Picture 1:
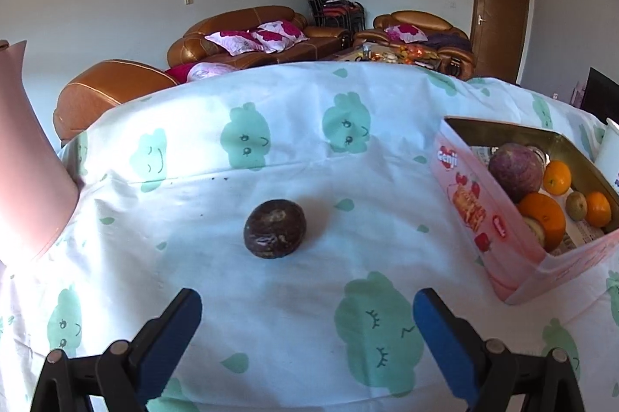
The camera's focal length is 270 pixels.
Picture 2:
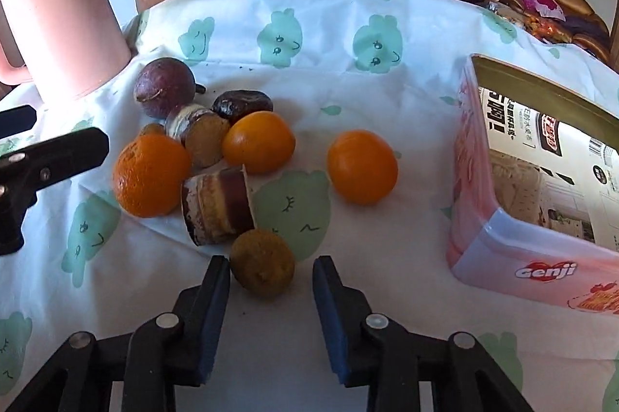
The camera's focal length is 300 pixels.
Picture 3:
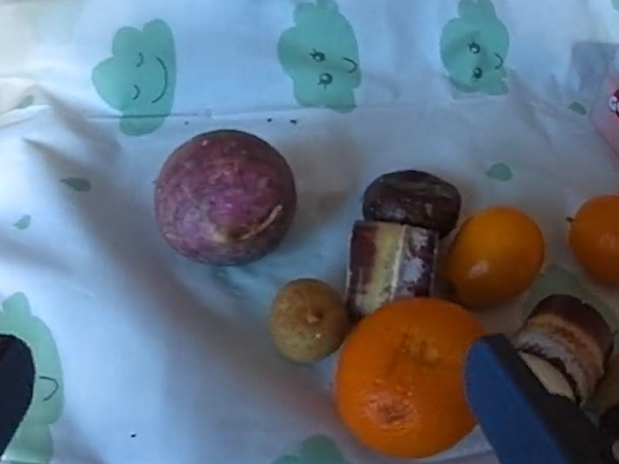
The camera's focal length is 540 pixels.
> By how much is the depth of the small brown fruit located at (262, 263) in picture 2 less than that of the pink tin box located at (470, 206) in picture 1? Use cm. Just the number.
4.9
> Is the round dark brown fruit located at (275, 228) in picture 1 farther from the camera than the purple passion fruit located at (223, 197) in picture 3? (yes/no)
No
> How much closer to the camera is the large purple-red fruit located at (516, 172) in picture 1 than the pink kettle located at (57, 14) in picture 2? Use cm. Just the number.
7.4
